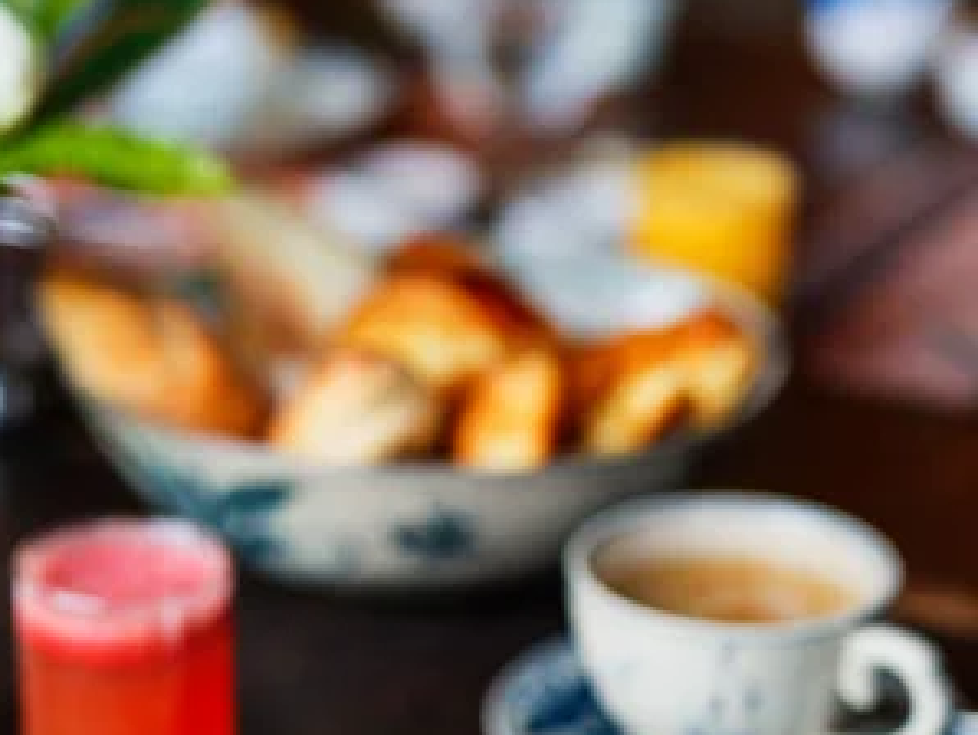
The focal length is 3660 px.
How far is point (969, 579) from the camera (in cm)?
116.3
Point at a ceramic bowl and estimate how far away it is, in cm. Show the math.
Position in the image: (398, 500)
Endpoints: (155, 506), (779, 388)
Span in pixels = sqrt((779 - 155)^2 + (506 - 388)^2) = 635 px
Real span: about 19.0 cm
Depth = focal length * real span / span in pixels = 3660 * 19.0 / 635 = 109.5 cm
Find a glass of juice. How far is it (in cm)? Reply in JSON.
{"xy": [126, 674], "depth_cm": 99.1}
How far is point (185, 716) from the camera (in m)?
1.00
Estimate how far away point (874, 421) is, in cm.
128.9
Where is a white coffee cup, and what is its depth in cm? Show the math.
Position in the image: (753, 667)
Endpoints: (566, 572), (950, 723)
Span in pixels = sqrt((950 - 566)^2 + (723 - 572)^2) = 413 px
Real span: about 11.3 cm
Depth = focal length * real span / span in pixels = 3660 * 11.3 / 413 = 100.1 cm
